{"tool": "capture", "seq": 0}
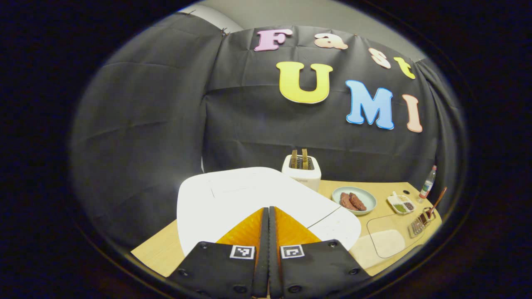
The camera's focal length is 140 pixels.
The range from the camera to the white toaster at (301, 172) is four hundred thirty-one millimetres.
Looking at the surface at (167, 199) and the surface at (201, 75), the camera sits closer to the surface at (167, 199).
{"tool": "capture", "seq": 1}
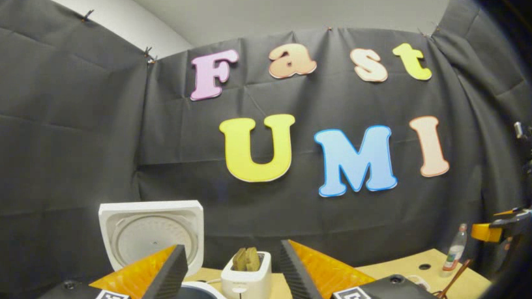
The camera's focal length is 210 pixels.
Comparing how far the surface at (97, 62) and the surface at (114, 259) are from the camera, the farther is the surface at (97, 62).
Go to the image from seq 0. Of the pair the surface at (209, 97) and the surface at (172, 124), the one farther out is the surface at (209, 97).
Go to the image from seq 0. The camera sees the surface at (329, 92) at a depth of six hundred forty-six millimetres.
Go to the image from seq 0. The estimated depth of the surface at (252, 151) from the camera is eight hundred forty millimetres.
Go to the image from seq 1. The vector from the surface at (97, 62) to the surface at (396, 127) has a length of one thousand five hundred ninety-one millimetres.
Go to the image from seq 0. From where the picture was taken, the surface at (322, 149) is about seven hundred twenty-six millimetres away.
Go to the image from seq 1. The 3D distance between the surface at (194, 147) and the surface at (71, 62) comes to eight hundred seventy-three millimetres.
